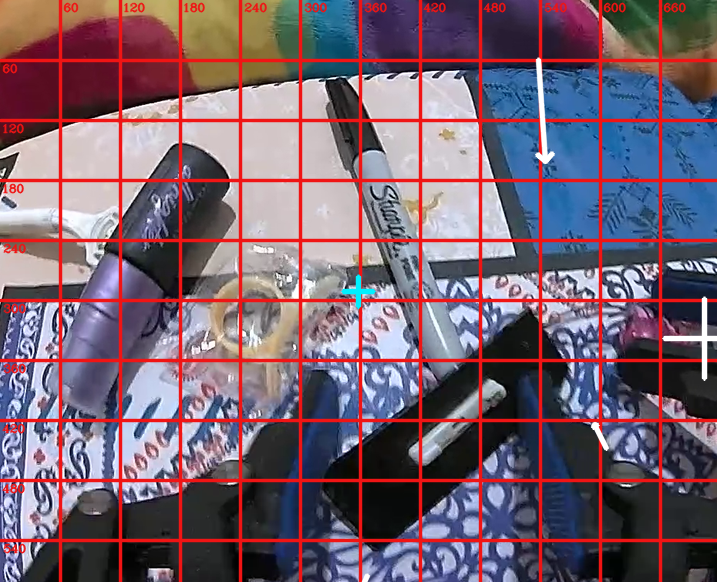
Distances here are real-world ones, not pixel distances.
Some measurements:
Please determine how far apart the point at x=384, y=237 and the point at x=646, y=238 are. Around 9.9 centimetres.
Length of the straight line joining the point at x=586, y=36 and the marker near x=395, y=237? Around 19.5 centimetres.
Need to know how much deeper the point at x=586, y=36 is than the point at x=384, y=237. Around 7.6 centimetres.
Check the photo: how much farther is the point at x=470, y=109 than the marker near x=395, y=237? Around 3.5 centimetres.
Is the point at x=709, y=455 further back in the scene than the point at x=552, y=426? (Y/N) Y.
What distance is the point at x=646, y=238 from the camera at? Around 15.2 centimetres.
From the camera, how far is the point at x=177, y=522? Around 6.8 centimetres.
